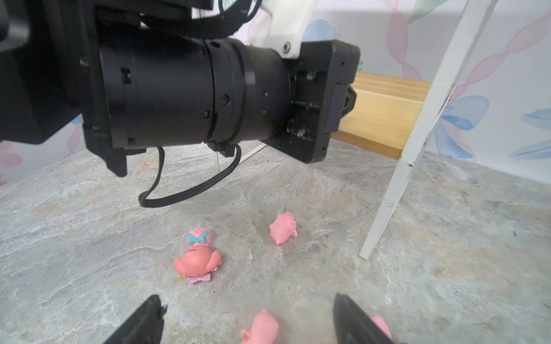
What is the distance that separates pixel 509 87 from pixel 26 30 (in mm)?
618

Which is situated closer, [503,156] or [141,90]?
[141,90]

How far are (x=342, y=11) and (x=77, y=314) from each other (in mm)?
677

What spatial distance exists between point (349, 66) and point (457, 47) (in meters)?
0.090

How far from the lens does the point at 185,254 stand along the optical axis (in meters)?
0.266

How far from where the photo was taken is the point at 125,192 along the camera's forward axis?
399 millimetres

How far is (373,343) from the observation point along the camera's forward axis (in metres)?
0.069

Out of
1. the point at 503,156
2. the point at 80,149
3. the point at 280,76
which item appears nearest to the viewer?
the point at 280,76

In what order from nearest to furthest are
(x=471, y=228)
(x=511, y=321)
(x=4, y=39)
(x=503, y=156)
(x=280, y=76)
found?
1. (x=4, y=39)
2. (x=280, y=76)
3. (x=511, y=321)
4. (x=471, y=228)
5. (x=503, y=156)

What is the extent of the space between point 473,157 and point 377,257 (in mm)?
359

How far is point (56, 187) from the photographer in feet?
1.336

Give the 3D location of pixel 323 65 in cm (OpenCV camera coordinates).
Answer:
(2.5, -5.4, 12.8)

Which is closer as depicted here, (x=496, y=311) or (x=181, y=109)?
(x=181, y=109)

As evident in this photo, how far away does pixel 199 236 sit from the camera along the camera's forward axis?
0.292 meters

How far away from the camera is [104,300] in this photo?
25.0 centimetres

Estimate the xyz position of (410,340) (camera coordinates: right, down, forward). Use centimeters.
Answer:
(13.8, 16.3, 24.3)

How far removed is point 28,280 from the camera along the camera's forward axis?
26.3cm

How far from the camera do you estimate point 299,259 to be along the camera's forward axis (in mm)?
308

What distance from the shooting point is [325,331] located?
24.2cm

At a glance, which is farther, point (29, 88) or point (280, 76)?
point (280, 76)

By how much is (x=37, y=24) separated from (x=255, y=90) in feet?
0.302

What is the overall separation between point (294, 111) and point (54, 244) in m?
0.414

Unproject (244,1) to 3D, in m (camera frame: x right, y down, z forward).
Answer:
(-0.016, -0.075, 0.108)
